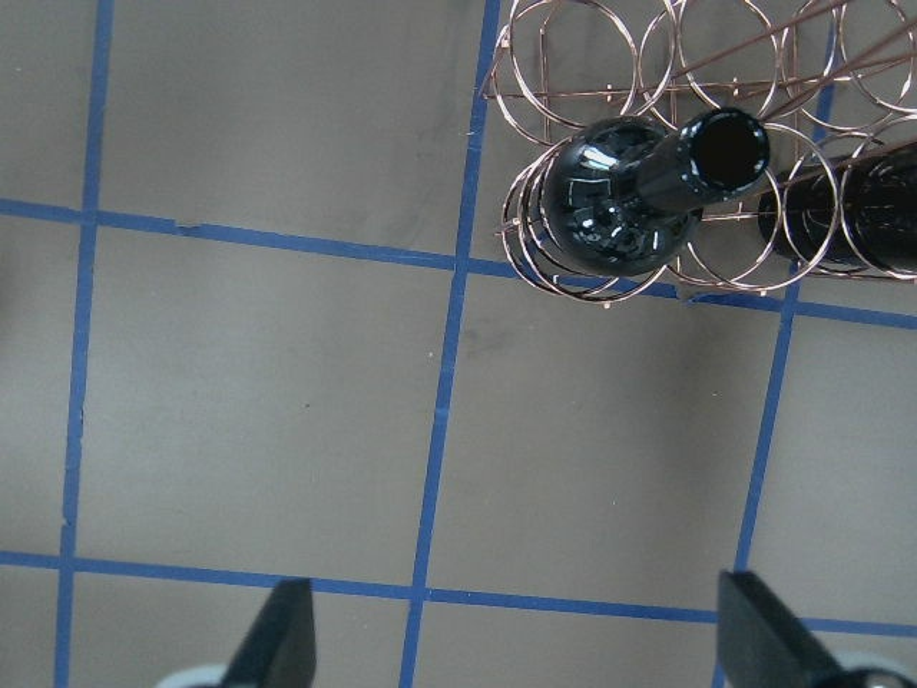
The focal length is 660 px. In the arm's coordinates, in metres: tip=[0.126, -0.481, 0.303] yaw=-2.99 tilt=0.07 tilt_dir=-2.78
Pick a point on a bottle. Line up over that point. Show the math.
Bottle: pixel (628, 187)
Where the gripper would land: (449, 394)
Offset right in the image: about 0.063 m
Offset up in the image: about 0.112 m
Image right, in the arm's axes = (cos(yaw), sin(yaw)) = (cos(-2.99), sin(-2.99)) = (-0.989, -0.151)
Image up, in the arm's axes = (-sin(yaw), cos(yaw)) = (0.151, -0.989)
Move = offset right * image right + offset up * image up = 0.063 * (-0.989, -0.151) + 0.112 * (0.151, -0.989) = (-0.045, -0.120) m
Goal = tip + move = (0.126, -0.481) + (-0.045, -0.120) = (0.081, -0.601) m
Distance to move = sqrt((-0.045)^2 + (-0.120)^2) = 0.128 m
Lined up to begin with (within 0.02 m)? 0.128 >= 0.02, so no
